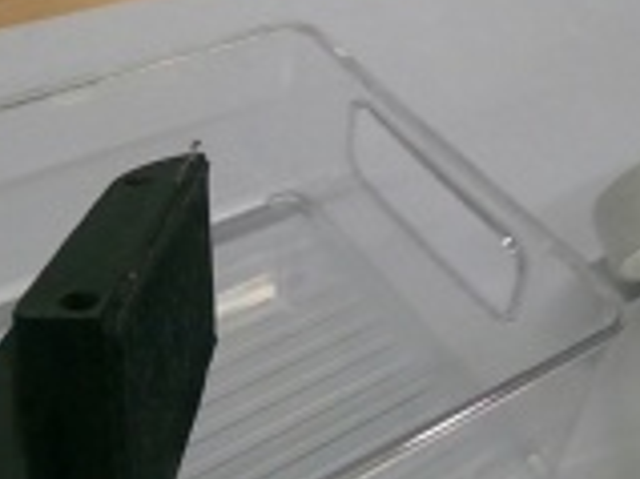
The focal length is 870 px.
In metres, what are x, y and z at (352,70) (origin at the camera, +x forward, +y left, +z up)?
(0.270, -0.010, 0.053)

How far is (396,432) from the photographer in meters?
0.266

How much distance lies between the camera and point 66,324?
0.231 ft

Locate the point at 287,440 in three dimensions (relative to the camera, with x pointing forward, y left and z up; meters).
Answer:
(0.262, 0.009, -0.059)

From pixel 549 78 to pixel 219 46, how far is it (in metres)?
0.191

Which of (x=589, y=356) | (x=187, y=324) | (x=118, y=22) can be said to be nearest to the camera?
(x=187, y=324)

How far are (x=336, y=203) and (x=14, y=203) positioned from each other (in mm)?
122

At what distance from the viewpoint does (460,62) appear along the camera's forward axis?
41.4 cm

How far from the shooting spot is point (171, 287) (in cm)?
8.6

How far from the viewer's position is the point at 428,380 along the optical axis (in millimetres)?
280

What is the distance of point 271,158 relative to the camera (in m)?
0.352

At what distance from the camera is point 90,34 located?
0.420m

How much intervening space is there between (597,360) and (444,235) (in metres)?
0.132

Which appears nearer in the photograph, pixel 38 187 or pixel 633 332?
pixel 633 332

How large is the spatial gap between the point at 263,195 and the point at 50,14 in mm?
197

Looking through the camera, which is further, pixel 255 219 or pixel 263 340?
pixel 255 219

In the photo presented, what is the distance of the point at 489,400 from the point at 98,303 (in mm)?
128

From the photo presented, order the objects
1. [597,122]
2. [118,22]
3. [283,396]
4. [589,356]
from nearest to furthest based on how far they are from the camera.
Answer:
[589,356] → [283,396] → [597,122] → [118,22]

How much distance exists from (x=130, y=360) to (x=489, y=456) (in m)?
0.202

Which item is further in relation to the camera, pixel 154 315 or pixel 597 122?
pixel 597 122

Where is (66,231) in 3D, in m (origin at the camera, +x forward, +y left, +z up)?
(0.322, 0.092, 0.003)

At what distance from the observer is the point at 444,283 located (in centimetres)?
31.1

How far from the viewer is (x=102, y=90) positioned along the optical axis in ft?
0.882
